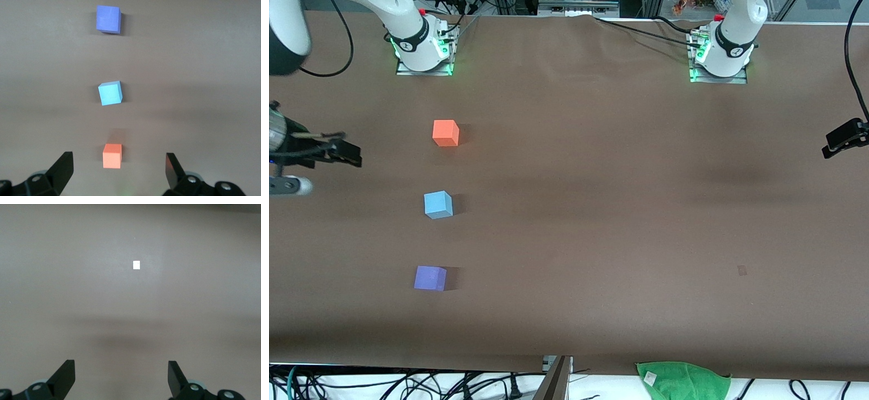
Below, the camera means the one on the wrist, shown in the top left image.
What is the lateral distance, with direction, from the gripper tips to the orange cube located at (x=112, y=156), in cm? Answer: Left 5.3 centimetres.
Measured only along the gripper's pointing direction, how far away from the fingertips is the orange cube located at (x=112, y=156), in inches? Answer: 14.4 inches.
